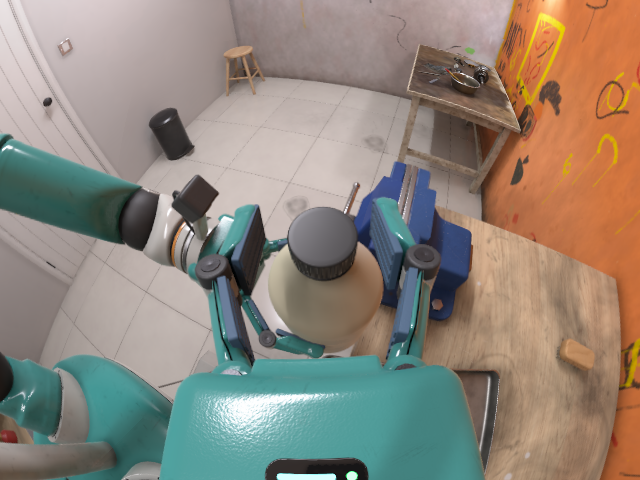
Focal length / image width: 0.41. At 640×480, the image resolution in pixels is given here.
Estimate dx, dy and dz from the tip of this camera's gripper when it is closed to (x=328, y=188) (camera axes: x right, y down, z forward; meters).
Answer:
(0.055, -0.316, 1.483)

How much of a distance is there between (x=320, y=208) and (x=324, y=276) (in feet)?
0.125

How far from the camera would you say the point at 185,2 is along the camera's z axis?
133.5 cm

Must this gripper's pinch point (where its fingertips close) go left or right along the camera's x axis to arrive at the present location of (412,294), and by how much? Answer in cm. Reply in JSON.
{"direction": "right", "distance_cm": 3.3}

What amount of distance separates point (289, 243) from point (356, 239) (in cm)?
3.5

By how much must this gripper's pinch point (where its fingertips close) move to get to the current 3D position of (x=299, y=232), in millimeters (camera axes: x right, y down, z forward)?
(-9, 0, 3)

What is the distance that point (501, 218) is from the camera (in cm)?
117.8

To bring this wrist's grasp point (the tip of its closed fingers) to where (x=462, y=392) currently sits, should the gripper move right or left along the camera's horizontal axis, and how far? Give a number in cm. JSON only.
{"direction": "right", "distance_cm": 3.4}

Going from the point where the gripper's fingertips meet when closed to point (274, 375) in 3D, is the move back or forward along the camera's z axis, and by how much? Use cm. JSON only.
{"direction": "back", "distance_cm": 8.0}

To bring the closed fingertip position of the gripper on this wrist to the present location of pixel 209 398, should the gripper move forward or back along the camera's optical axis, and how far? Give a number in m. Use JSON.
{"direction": "back", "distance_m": 0.089}

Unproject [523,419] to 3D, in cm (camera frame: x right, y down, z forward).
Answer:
(31.4, 27.7, 25.1)

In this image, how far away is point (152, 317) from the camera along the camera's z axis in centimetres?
121.9

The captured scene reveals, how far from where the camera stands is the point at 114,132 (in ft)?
4.514

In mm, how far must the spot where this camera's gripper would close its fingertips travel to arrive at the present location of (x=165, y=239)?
168

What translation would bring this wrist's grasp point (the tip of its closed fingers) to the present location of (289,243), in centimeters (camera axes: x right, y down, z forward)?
(-1.4, 0.6, 0.0)

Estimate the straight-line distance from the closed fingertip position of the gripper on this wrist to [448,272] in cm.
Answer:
24.7

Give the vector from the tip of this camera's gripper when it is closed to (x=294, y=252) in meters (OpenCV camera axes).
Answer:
(-0.011, 0.011, -0.003)

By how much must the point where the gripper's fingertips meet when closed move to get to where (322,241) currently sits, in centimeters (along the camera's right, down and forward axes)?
(0.3, 0.5, 0.0)

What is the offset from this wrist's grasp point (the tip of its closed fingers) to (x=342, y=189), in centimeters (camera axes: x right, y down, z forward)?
(14.1, -30.9, 147.6)

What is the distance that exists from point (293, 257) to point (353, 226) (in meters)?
0.036
